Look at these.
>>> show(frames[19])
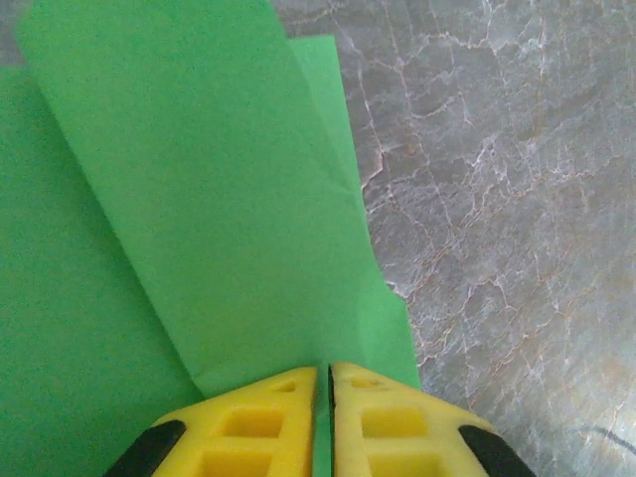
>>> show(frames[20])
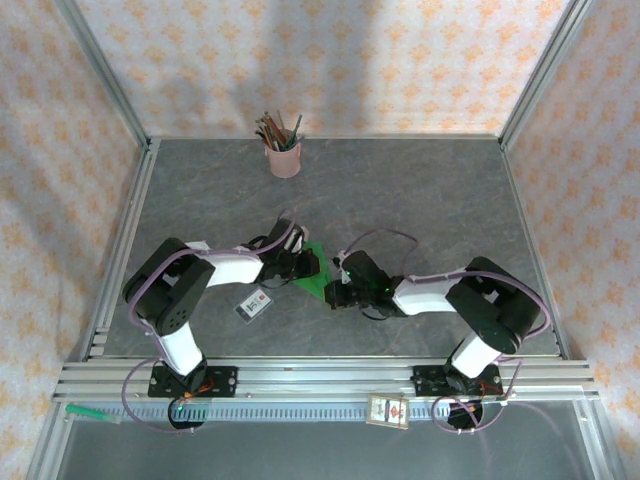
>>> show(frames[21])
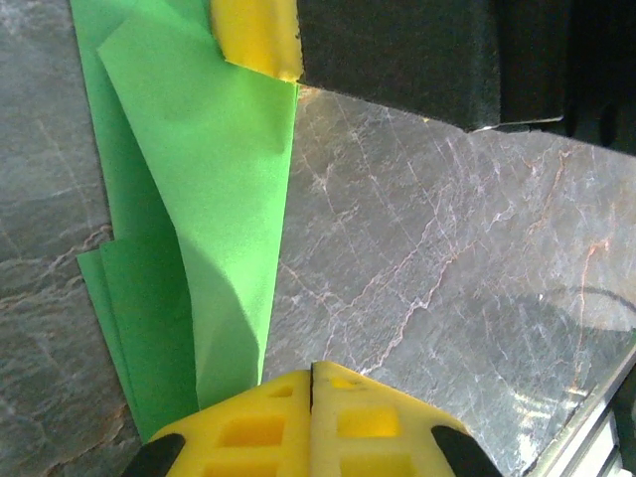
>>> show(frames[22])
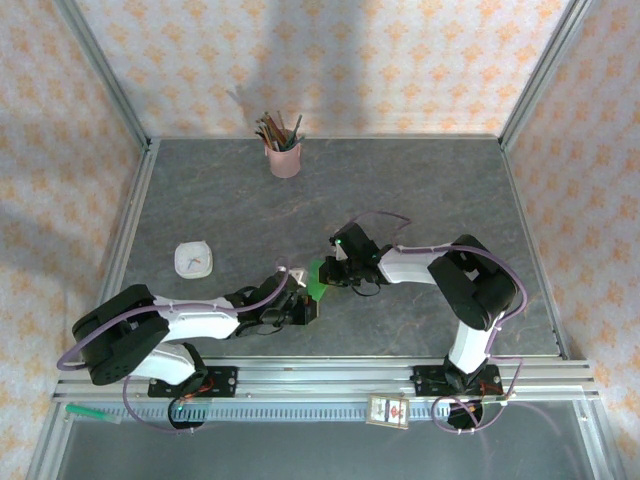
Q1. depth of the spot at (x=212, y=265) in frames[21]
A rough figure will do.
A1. Around 98 millimetres.

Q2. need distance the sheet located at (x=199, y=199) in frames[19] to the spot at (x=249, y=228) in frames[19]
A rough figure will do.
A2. Around 11 millimetres.

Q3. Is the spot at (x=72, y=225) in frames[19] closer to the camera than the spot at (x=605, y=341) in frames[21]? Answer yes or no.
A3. Yes.

